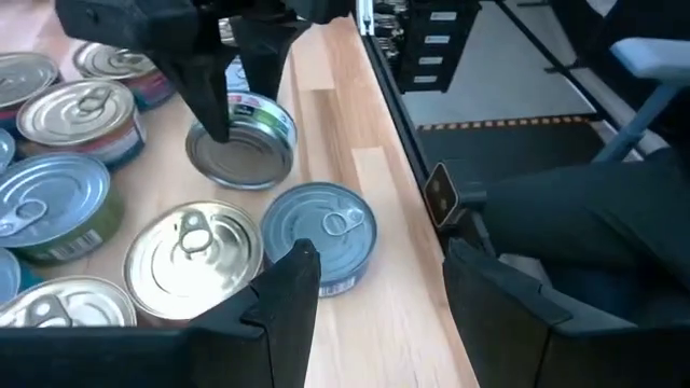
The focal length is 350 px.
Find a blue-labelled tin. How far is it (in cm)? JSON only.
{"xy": [321, 229], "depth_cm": 26.1}
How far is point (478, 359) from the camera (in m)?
0.083
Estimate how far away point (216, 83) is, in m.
0.209
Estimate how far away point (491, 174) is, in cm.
155.4
